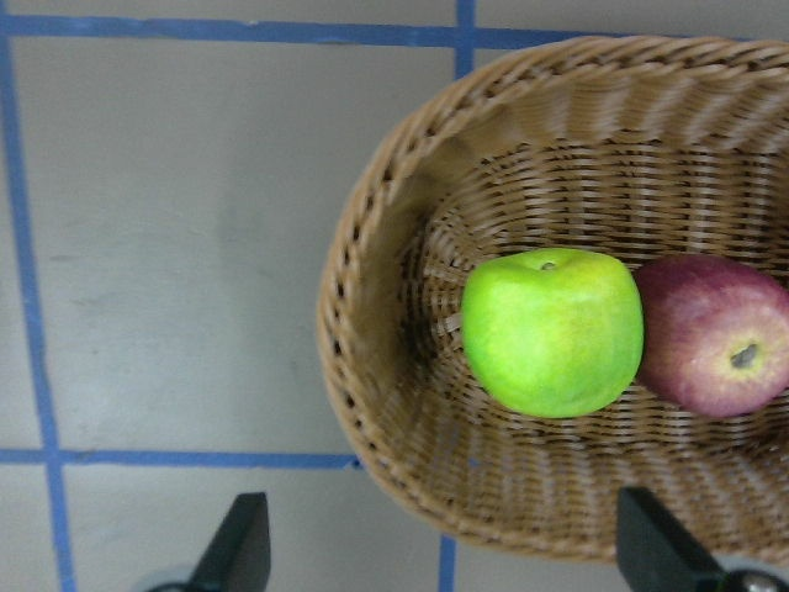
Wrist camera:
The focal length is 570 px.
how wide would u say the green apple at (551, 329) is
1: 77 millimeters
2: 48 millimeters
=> 1
